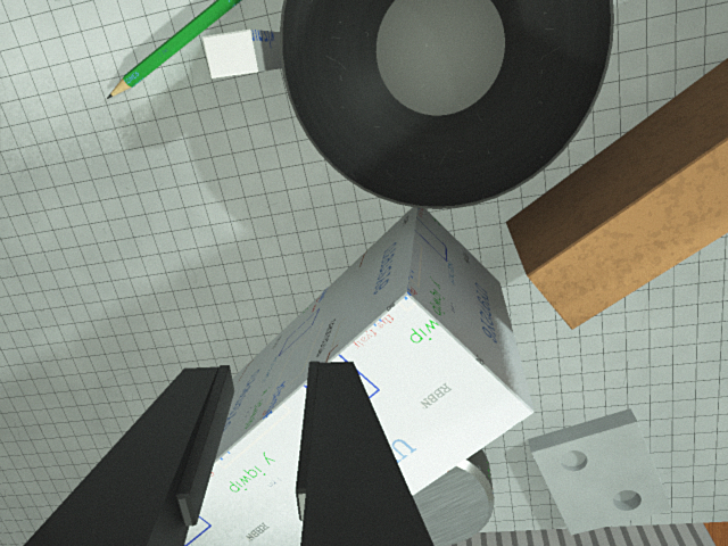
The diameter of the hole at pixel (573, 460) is 1.8 centimeters.
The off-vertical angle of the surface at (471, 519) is 90°.
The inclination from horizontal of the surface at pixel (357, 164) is 61°.
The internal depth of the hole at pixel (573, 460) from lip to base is 0.5 centimeters.
